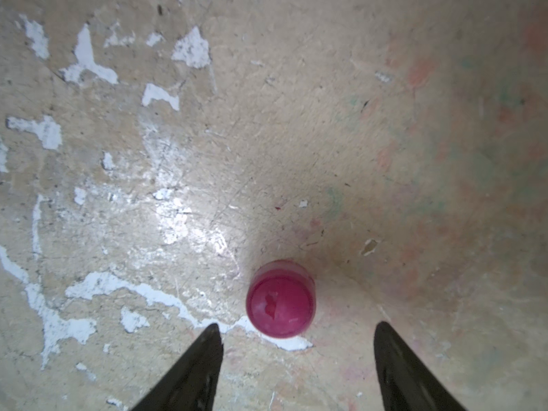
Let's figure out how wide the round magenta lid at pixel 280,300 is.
approximately 33 mm
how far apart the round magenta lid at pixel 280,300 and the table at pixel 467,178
approximately 100 mm
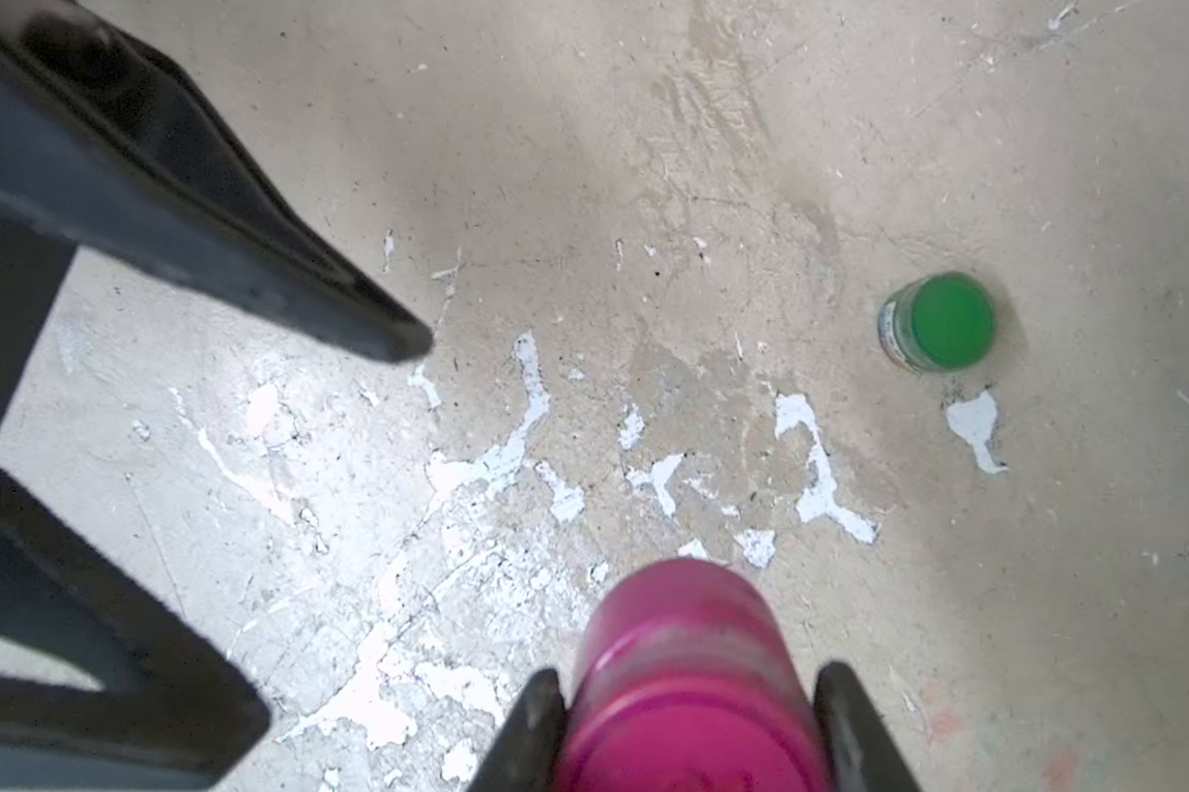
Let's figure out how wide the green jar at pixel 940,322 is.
approximately 41 mm
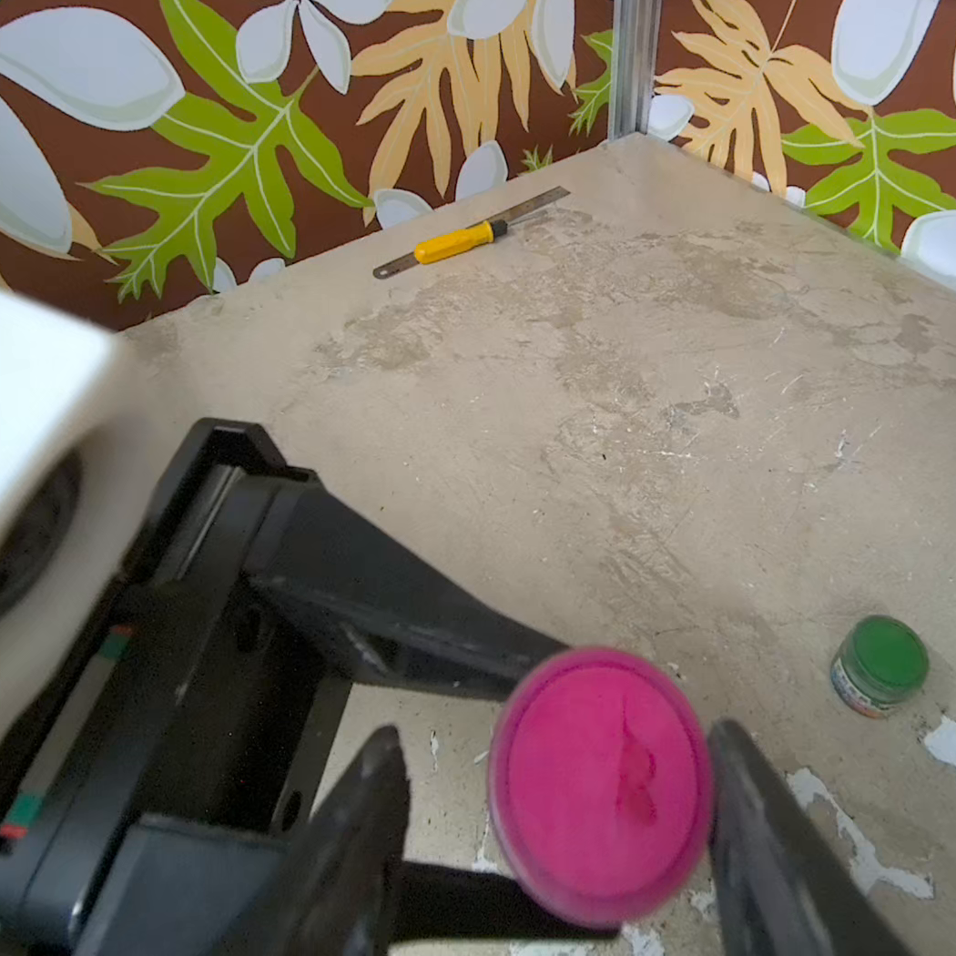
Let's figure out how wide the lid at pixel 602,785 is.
approximately 33 mm
